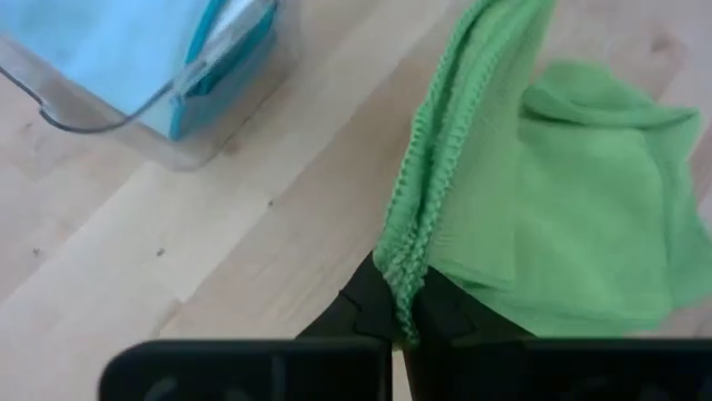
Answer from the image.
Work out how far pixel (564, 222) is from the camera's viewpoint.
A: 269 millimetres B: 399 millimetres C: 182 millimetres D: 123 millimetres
A: 269 millimetres

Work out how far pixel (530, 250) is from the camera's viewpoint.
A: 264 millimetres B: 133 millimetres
A: 264 millimetres

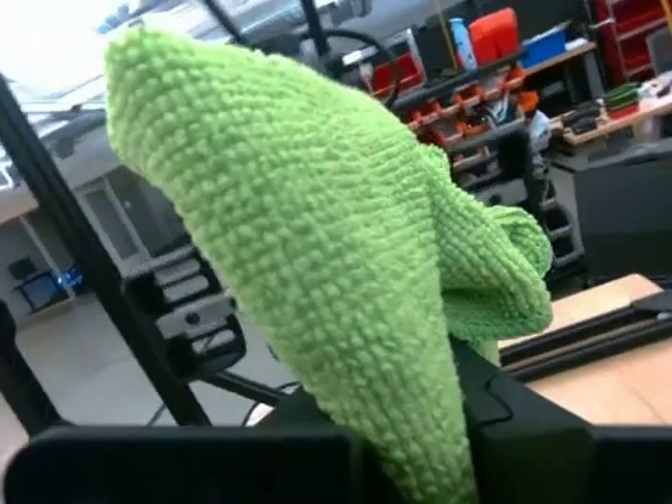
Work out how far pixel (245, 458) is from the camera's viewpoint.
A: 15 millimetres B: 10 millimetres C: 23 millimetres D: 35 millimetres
D: 35 millimetres

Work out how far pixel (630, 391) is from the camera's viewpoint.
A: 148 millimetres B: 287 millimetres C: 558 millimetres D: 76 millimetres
C: 558 millimetres

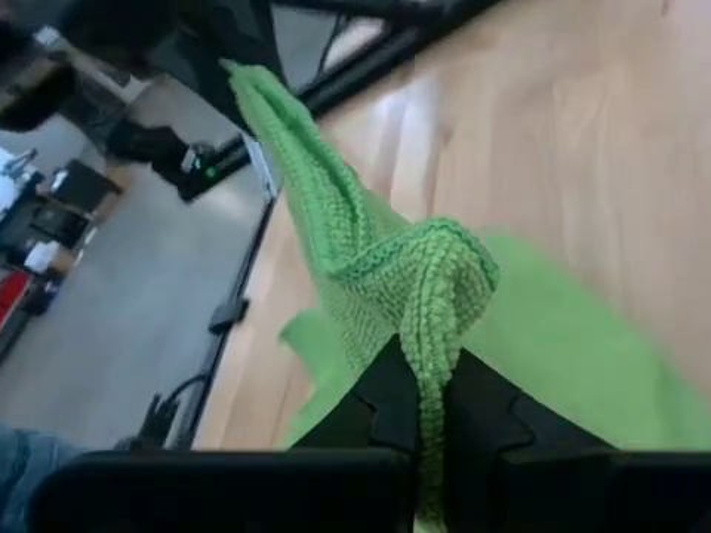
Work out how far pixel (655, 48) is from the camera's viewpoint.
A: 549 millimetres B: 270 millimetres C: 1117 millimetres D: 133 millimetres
B: 270 millimetres

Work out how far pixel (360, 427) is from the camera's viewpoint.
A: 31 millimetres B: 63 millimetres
B: 63 millimetres

